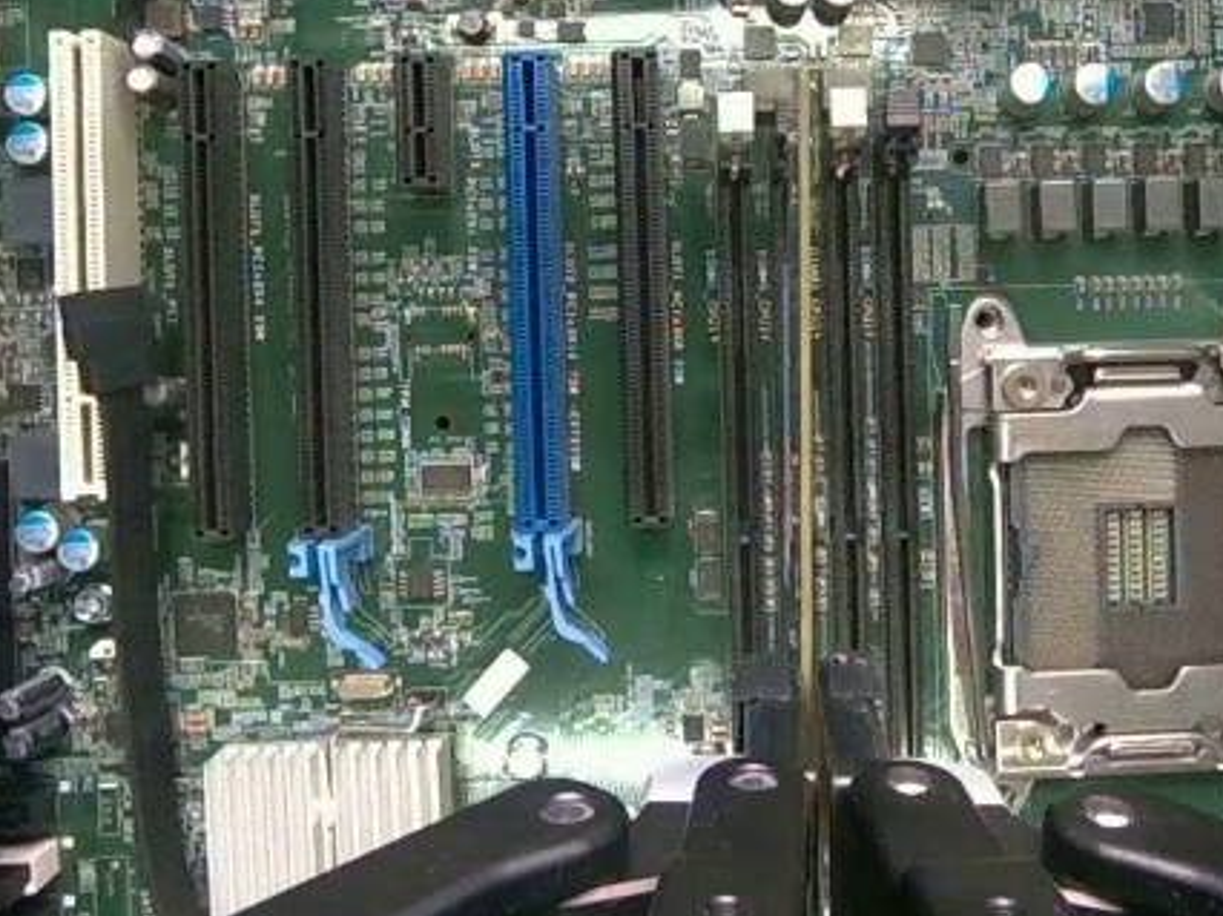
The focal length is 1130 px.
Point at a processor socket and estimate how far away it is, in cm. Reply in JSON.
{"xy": [1155, 541], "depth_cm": 22.4}
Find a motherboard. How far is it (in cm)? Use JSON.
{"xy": [710, 262], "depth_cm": 22.3}
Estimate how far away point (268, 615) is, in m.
0.22
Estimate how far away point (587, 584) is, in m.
0.22
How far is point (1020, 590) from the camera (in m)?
0.22
